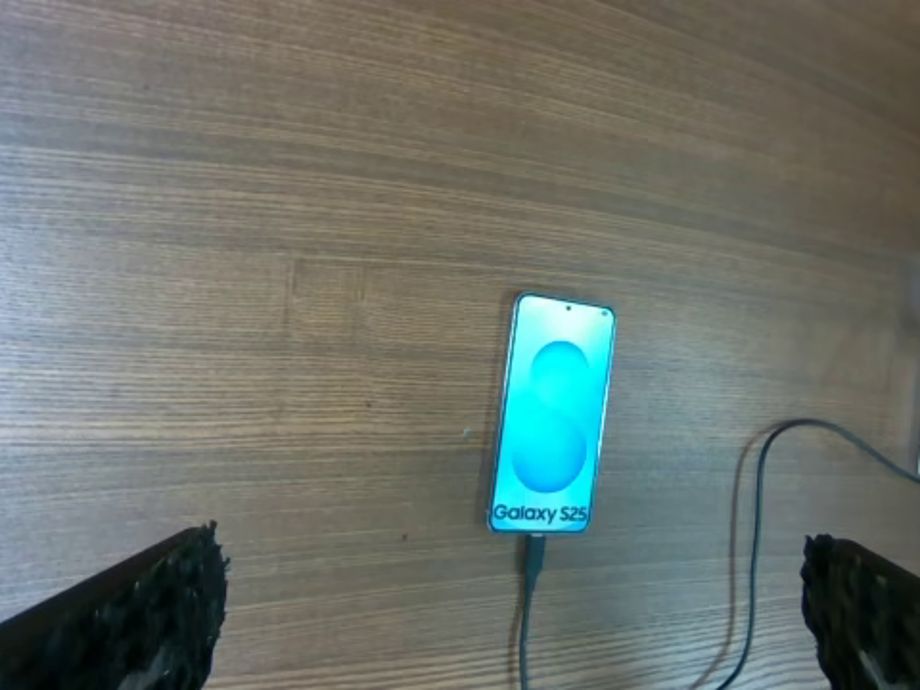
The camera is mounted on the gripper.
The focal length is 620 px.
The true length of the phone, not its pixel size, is 14.3 cm.
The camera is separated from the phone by 38.8 cm.
